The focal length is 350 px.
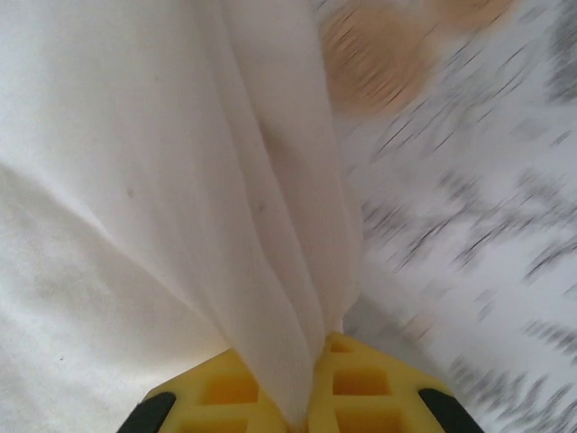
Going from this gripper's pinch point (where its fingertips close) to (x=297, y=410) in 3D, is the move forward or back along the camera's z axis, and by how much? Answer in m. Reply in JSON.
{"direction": "back", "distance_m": 0.032}

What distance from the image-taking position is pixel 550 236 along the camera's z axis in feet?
0.399

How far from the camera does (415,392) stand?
0.062 m

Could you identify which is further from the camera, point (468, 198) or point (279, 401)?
point (468, 198)

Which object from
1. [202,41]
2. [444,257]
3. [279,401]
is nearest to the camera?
[279,401]

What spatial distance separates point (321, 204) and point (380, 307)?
0.043 meters

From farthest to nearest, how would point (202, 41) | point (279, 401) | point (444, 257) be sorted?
point (444, 257), point (202, 41), point (279, 401)

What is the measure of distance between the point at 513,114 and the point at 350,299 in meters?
0.083

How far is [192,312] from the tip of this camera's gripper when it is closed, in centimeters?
3.3

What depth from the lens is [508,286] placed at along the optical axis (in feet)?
0.404

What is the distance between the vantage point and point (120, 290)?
111 millimetres

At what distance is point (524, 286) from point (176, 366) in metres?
0.121

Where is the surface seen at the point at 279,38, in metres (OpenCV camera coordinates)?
(-0.004, -0.056, 0.111)

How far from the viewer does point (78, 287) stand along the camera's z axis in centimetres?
11.4

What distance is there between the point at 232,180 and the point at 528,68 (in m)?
0.105

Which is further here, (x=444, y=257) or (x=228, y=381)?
(x=444, y=257)

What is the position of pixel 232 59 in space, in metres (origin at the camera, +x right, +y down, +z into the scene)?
(-0.018, -0.047, 0.105)

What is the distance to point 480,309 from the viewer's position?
12.4 cm

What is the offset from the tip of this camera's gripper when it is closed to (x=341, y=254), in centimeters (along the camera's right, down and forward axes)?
(1.5, -2.3, 2.0)

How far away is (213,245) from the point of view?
90 mm

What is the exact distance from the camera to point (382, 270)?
0.122m

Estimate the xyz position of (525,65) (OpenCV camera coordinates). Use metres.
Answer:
(0.078, -0.050, 0.116)

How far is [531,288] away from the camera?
0.404 ft

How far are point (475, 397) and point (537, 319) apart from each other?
0.036 meters

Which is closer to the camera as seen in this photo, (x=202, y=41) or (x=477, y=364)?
(x=202, y=41)

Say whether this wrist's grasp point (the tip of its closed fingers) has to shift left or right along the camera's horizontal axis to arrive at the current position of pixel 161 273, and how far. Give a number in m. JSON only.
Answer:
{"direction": "left", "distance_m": 0.039}
